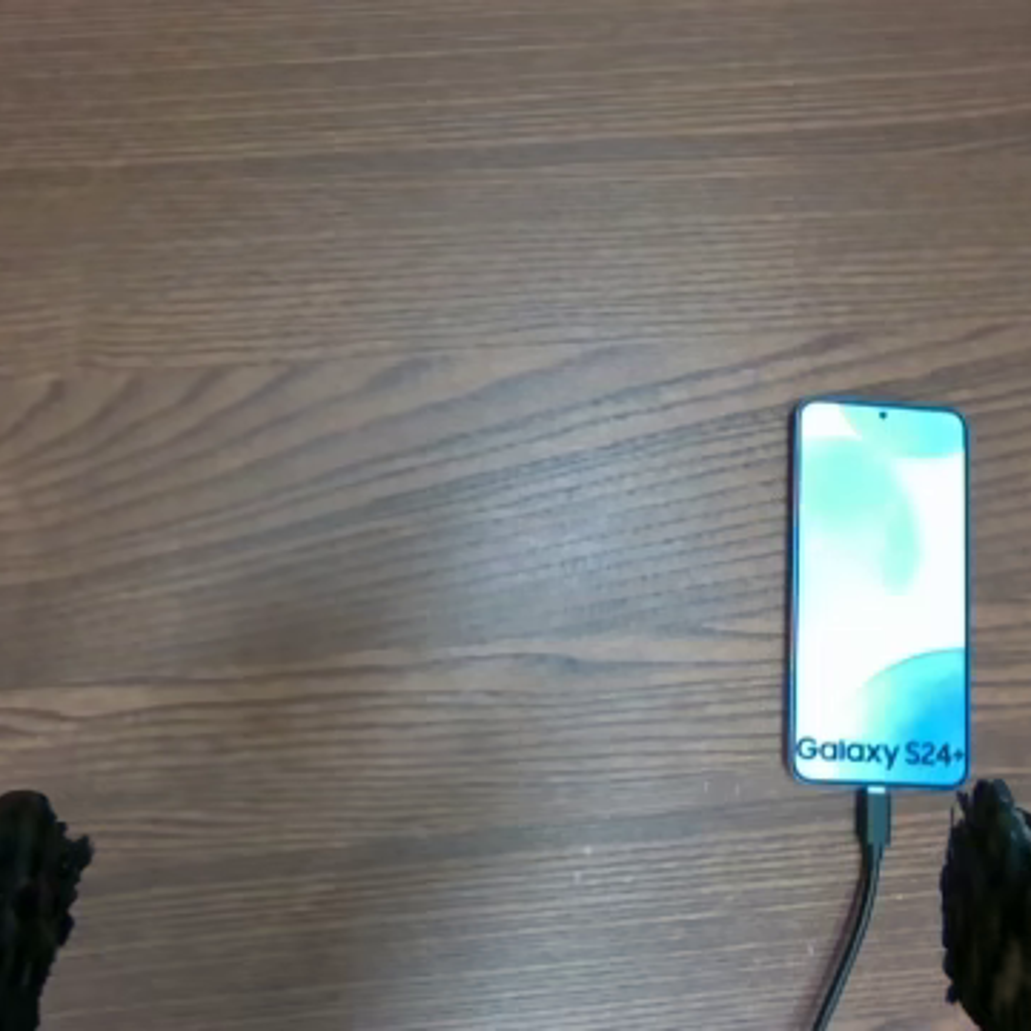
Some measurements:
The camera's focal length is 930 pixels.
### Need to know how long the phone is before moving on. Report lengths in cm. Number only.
15.7

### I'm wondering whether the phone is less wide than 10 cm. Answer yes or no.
Yes.

